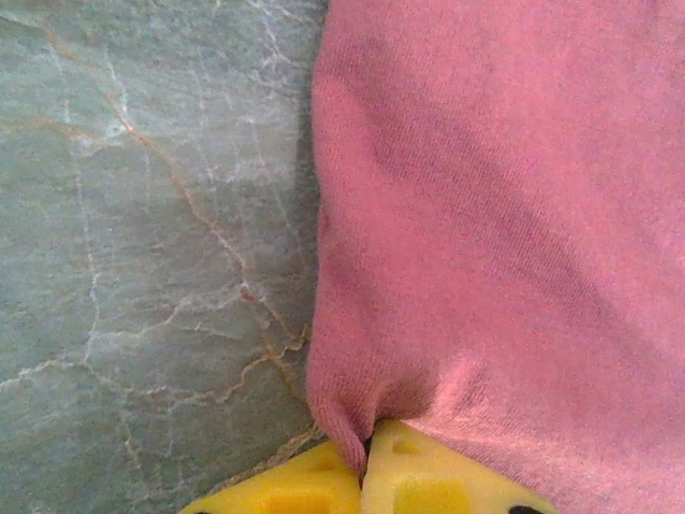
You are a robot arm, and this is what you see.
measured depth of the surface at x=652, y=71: 10.8 cm
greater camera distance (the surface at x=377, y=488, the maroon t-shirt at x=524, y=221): the maroon t-shirt at x=524, y=221
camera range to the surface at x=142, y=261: 9.1 cm
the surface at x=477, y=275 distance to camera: 9.9 cm
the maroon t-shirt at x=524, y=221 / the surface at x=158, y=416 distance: 8.2 cm
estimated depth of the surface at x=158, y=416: 9.2 cm
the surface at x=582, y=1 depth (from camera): 10.4 cm
